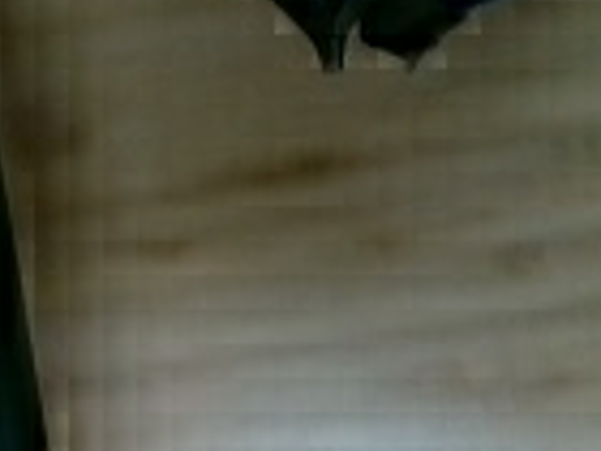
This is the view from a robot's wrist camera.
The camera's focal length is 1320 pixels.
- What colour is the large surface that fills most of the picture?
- Light greyish brown, with darker brown patches
- At what distance from the camera does the point near (504, 440) appear (cm)?
- 29.2 centimetres
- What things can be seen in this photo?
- A wood-like surface, dark pointed shapes at the top, and a dark strip at the left edge
- Judging from the image, how far is the surface at (169, 126) from the point near (504, 440) (cm)?
- 10.1 centimetres
- Give me the range from the camera to the surface at (414, 234). In cm, please.
- 30.0 centimetres
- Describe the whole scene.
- A blurry, dim view shows a broad, flat surface with streaks and patches that look like wood grain. Two dark pointed shapes, probably the gripper's fingers, poke in from the top edge. A dark area runs along the lower left side, and the surface is otherwise empty.
